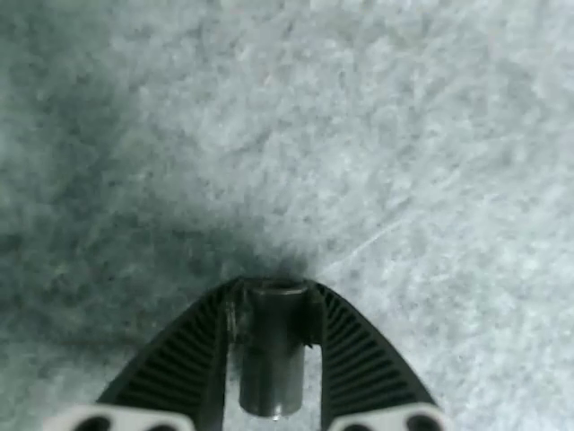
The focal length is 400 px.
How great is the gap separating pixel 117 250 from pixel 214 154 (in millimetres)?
39

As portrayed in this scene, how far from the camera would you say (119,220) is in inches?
4.55

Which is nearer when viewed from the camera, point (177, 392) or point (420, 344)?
point (177, 392)

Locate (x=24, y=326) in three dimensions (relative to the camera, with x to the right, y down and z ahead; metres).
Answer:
(-0.077, 0.031, 0.114)

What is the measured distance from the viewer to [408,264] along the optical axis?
123mm

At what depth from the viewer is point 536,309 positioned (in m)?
0.124

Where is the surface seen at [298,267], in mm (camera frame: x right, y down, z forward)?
(0, 15, 121)

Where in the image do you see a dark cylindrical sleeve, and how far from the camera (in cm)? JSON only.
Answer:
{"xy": [271, 349], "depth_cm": 10.3}

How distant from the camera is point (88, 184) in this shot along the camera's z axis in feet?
0.375

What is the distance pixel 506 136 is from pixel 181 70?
9.8 cm

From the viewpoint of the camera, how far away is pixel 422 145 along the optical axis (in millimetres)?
121

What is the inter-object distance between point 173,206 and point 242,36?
53 millimetres

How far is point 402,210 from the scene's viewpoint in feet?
0.398

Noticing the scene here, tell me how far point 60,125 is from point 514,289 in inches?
5.54

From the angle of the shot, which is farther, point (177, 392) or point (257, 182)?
point (257, 182)

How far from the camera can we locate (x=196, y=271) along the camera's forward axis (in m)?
0.118

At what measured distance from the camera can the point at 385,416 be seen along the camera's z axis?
0.238 ft

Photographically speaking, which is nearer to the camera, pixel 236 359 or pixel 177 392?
pixel 177 392
